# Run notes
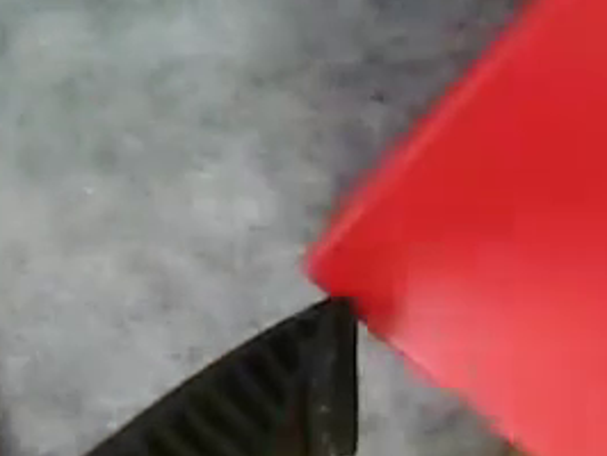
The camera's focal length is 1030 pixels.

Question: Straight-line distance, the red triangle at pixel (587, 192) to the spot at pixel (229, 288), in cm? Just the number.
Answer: 5.0

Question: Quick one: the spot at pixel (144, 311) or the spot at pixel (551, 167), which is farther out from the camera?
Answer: spot at pixel (144, 311)

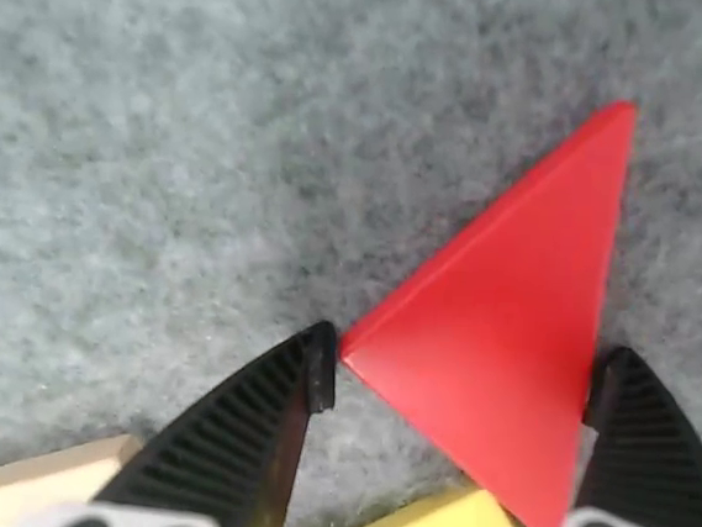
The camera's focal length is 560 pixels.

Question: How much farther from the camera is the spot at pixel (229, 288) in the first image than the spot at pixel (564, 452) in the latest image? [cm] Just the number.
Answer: 2.6

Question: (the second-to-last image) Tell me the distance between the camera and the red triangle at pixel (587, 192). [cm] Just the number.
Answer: 11.7

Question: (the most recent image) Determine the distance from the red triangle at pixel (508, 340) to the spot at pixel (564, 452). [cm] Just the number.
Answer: 2.8

